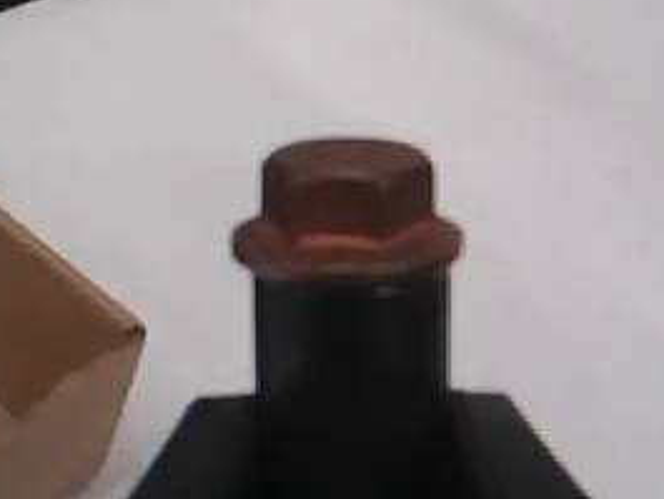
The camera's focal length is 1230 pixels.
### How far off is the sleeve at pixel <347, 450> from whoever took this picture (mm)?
106 mm

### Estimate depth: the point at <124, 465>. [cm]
31 cm

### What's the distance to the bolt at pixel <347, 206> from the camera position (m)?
0.10 m

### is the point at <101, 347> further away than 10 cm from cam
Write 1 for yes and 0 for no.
1

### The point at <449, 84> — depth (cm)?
48 cm

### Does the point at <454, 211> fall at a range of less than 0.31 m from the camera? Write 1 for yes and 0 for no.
0

